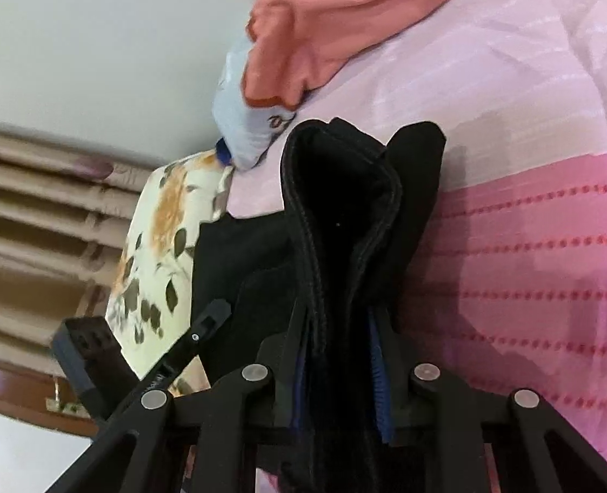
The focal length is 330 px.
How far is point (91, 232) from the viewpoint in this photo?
86.5 cm

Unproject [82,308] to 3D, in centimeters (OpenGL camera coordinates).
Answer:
(-71.8, -21.2, -89.5)

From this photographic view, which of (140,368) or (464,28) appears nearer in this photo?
(464,28)

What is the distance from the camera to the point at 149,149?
0.901 meters

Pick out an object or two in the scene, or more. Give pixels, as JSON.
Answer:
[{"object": "waistband", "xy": [344, 234]}]

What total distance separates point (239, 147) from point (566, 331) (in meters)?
0.436

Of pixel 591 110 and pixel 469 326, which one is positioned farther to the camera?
pixel 469 326

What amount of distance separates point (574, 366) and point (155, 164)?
3.740 feet

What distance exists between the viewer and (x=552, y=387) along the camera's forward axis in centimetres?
9.6

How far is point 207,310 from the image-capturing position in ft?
0.886

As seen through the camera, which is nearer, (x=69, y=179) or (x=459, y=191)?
(x=459, y=191)

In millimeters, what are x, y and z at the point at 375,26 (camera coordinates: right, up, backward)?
(54, 176, -221)

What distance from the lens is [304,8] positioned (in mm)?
230

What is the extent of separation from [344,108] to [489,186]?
0.583 feet

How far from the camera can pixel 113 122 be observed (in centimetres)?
74.9

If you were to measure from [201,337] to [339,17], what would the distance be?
283mm

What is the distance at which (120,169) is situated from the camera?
92.1cm

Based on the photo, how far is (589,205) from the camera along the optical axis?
0.305ft
